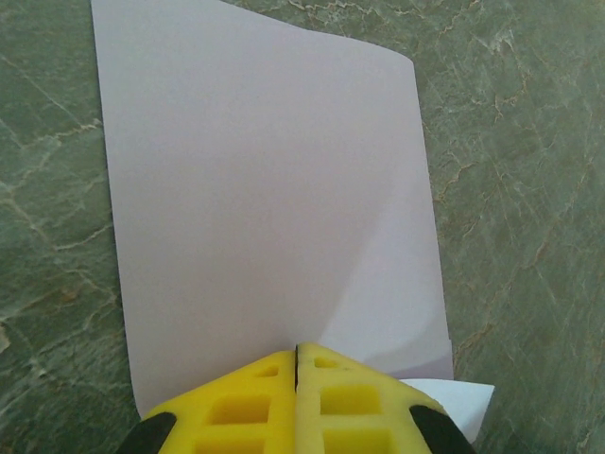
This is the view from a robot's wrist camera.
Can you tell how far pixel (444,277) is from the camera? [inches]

Roughly 5.2 in

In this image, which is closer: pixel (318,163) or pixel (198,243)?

Pixel (198,243)

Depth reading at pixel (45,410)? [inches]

Roughly 2.7 in

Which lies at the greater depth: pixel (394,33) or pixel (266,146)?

Pixel (394,33)

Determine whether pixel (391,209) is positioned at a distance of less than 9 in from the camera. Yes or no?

Yes

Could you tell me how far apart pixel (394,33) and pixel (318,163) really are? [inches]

Roughly 2.5 in

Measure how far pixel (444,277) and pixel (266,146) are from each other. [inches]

Roughly 3.1 in

